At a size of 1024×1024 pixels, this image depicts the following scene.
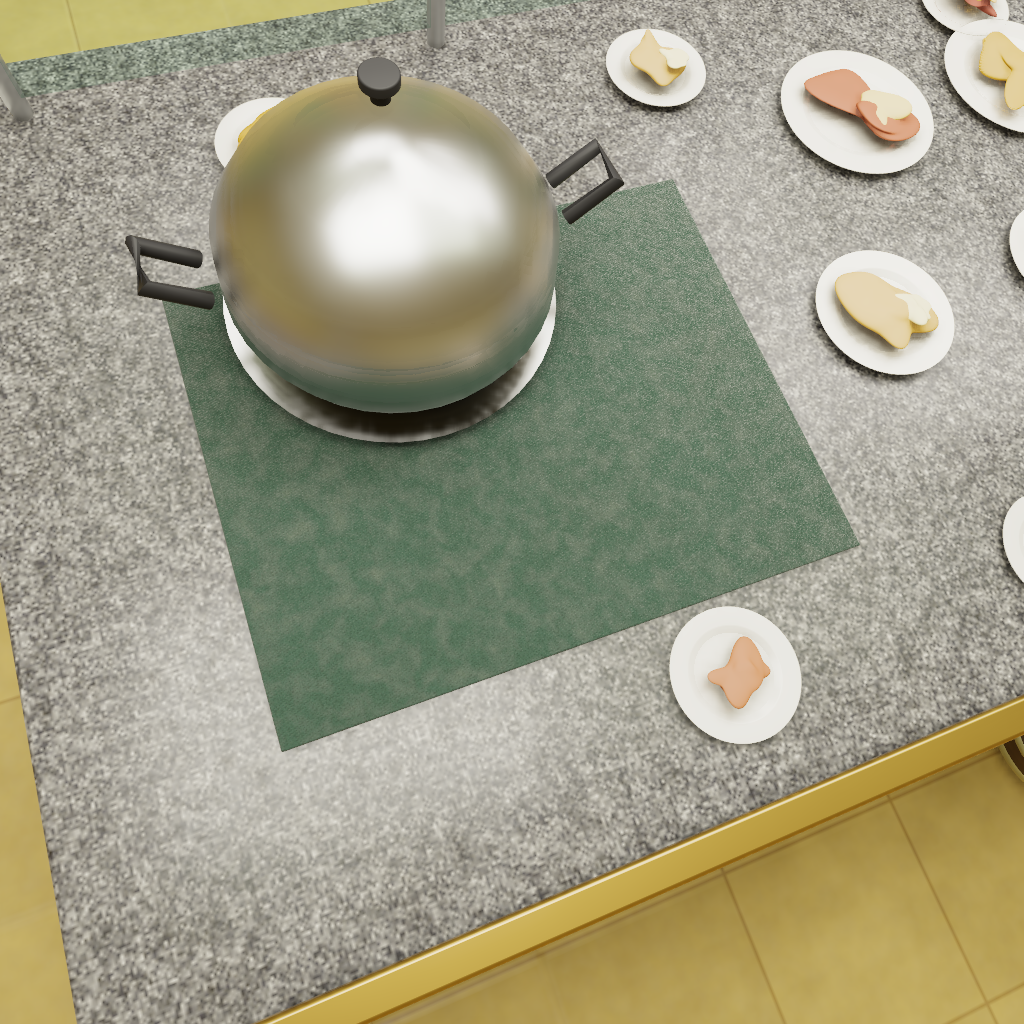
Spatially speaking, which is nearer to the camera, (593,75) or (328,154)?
(328,154)

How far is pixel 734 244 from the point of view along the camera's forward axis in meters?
1.980

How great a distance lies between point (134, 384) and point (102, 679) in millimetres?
631

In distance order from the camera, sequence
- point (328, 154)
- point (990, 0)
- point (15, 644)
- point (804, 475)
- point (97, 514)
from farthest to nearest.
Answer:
point (990, 0), point (804, 475), point (97, 514), point (15, 644), point (328, 154)

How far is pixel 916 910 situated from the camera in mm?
2368

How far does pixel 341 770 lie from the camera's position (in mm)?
1470

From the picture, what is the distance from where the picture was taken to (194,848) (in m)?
1.401

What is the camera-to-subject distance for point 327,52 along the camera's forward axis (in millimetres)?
2049

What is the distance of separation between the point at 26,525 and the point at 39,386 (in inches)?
12.36

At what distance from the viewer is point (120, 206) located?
182.8 centimetres

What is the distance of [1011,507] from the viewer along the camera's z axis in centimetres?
179.4

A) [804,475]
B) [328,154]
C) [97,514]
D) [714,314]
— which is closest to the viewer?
[328,154]

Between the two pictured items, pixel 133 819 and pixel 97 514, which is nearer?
pixel 133 819

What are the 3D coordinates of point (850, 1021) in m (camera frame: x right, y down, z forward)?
(0.981, 1.477, 2.249)

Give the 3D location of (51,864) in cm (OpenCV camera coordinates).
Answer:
(-81.4, 62.3, 137.1)

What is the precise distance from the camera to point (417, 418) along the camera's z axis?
66.71 inches

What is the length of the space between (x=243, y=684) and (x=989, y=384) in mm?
1867

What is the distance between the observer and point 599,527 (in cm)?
167.8

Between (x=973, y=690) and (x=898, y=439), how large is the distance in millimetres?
587

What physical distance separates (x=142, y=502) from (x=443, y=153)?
917mm

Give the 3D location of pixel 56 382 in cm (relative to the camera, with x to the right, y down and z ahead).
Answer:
(-97.8, -27.8, 166.7)

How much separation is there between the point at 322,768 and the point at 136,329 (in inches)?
41.11
